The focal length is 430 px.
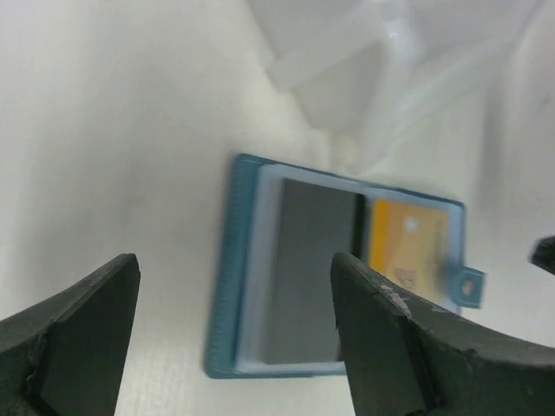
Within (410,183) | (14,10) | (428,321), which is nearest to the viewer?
(428,321)

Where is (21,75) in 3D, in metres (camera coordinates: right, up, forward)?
(-0.101, 0.052, 0.160)

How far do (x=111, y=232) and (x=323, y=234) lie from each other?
0.334 ft

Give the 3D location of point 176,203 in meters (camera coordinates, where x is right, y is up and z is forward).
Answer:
(-0.046, 0.002, 0.189)

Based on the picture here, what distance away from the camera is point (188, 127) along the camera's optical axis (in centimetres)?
19.4

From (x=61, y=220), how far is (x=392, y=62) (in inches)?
5.51

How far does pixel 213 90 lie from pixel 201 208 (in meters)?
0.056

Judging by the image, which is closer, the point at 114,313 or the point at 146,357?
the point at 114,313

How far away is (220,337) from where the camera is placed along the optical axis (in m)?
0.191

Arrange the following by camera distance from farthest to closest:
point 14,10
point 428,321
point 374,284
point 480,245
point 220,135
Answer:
point 480,245 > point 220,135 > point 14,10 > point 374,284 > point 428,321

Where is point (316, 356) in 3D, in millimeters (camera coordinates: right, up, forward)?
(19, -73, 213)

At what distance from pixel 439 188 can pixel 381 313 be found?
191 millimetres

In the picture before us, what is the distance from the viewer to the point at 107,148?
175 millimetres

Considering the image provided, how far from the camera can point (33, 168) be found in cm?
16.1

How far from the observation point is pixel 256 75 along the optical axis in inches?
8.34

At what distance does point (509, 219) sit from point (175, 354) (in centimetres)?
24.0

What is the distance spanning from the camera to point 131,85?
18.1 cm

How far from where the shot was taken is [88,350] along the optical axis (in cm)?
9.5

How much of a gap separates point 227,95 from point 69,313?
0.461 ft

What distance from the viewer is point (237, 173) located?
0.202m

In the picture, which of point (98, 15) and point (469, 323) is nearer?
point (469, 323)

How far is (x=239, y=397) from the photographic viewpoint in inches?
7.90
